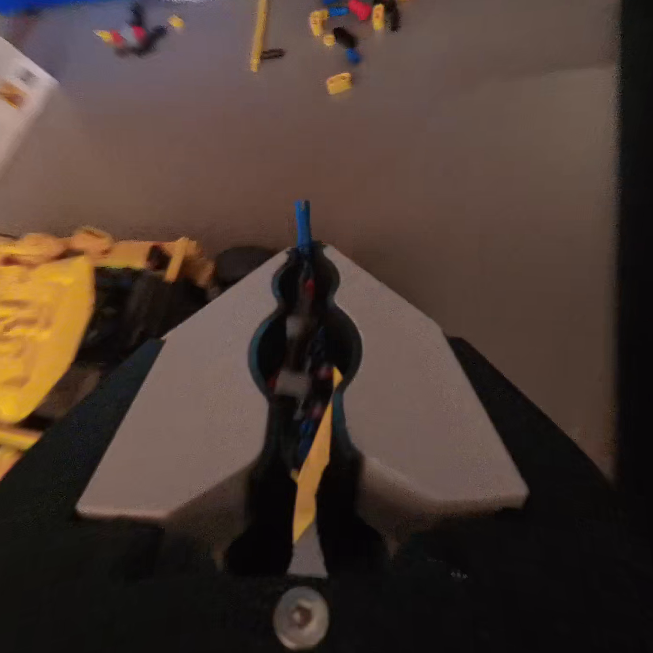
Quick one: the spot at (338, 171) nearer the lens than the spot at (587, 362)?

Nope.

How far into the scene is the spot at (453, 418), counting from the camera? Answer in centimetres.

8.0 centimetres.

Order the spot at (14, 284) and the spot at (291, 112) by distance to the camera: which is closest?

The spot at (14, 284).

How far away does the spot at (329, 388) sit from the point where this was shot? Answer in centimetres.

19.0 centimetres.

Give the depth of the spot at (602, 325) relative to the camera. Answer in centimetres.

20.5 centimetres.

